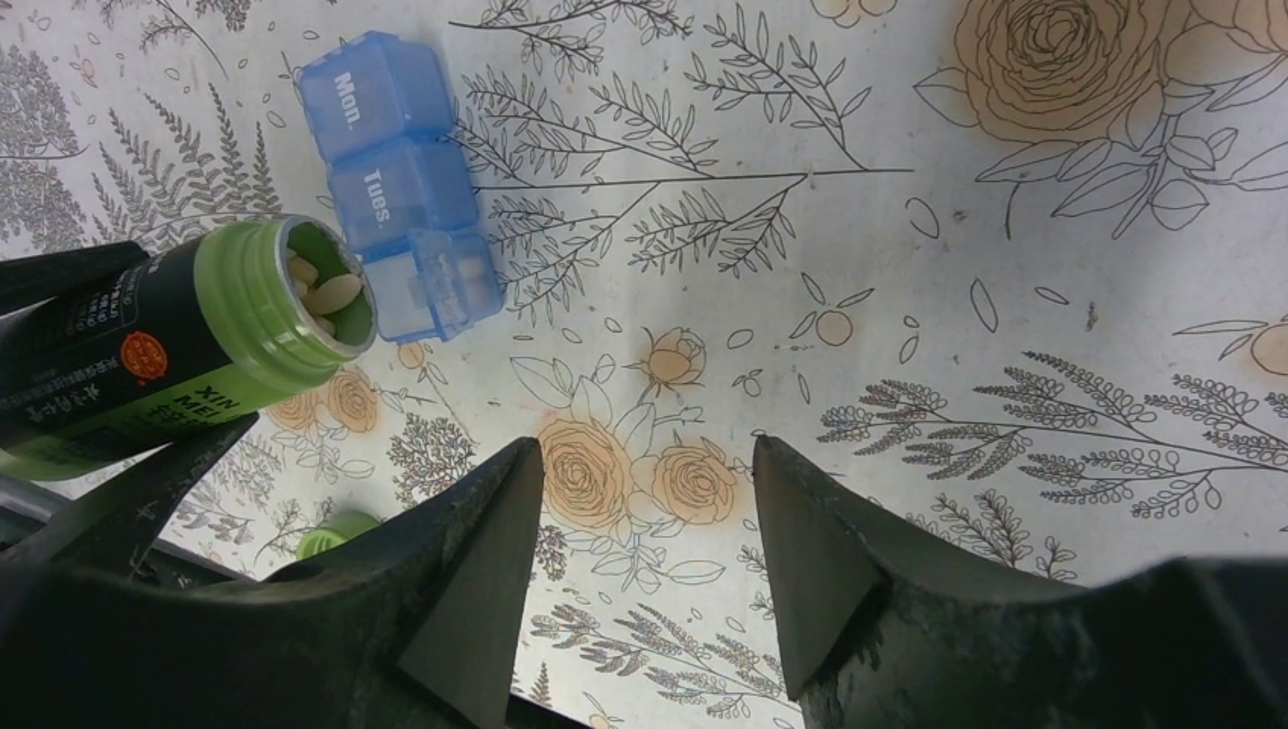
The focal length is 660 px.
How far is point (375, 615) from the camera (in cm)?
6.3
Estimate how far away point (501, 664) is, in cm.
11.3
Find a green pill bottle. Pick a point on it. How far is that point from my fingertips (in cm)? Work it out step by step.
Where the fingertips would meet: at (646, 453), depth ≈ 14.9 cm
Green pill bottle: at (176, 345), depth ≈ 16.2 cm
Ahead = object depth - fingertip depth = 16.2 - 14.9 = 1.3 cm
Right of the fingertips ≈ -11.7 cm
Down from the fingertips ≈ -2.5 cm
Distance = √(ahead² + right² + down²) = √(1.3² + (-11.7)² + (-2.5)²) = 12.0 cm
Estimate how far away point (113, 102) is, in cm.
27.6
